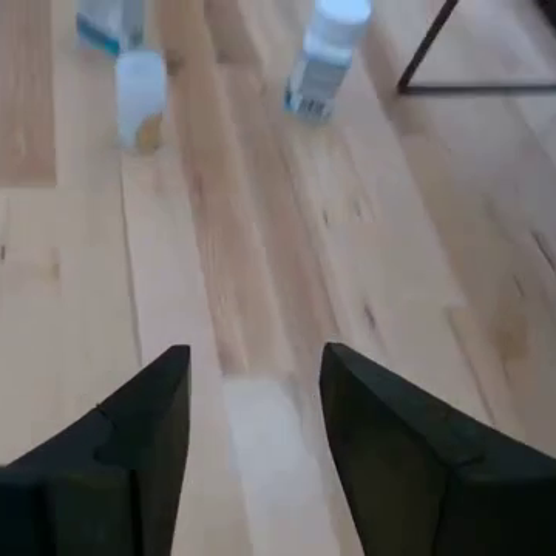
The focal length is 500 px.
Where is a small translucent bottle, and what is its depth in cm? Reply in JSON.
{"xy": [339, 30], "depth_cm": 33.1}
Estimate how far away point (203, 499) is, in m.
0.256
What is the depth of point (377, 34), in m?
0.462
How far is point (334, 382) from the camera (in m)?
0.095
